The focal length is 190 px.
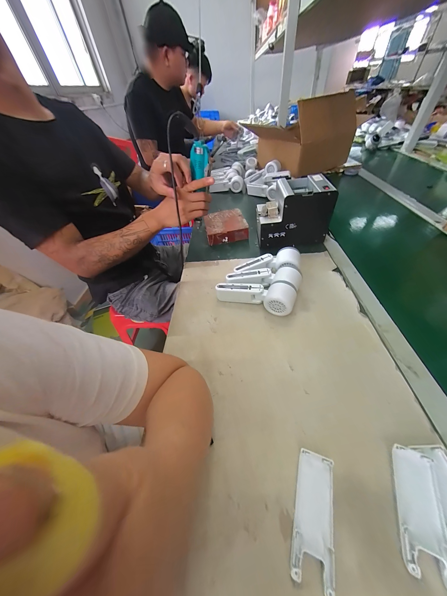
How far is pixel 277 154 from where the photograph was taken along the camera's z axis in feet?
3.264

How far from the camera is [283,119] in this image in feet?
4.483

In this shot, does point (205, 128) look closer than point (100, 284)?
No

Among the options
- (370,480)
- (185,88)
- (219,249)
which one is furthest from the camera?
(185,88)

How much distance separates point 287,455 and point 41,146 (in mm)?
748

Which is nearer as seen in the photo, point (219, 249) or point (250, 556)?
point (250, 556)

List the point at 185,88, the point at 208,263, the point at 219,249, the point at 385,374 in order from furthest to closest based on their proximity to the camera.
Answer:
1. the point at 185,88
2. the point at 219,249
3. the point at 208,263
4. the point at 385,374

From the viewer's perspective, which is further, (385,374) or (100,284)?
(100,284)

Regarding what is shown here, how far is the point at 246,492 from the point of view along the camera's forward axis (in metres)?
0.235

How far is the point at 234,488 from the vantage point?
238 mm

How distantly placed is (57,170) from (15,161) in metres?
0.067

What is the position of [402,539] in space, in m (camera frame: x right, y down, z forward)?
(0.181, 0.245, 0.196)

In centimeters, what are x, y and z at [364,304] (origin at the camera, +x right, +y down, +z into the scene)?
(29.5, 1.4, 40.5)

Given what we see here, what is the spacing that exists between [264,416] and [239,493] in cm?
9.2

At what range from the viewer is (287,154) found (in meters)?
0.981

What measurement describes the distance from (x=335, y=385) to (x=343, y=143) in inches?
41.59

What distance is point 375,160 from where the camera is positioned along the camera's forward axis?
1.169m

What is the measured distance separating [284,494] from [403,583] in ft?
0.369

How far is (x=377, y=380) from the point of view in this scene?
307 millimetres

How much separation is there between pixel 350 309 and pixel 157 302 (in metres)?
0.543

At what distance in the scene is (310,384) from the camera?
0.314 meters

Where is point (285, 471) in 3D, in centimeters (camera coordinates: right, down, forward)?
(7.8, 21.9, 24.4)

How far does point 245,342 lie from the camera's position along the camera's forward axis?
1.230 ft
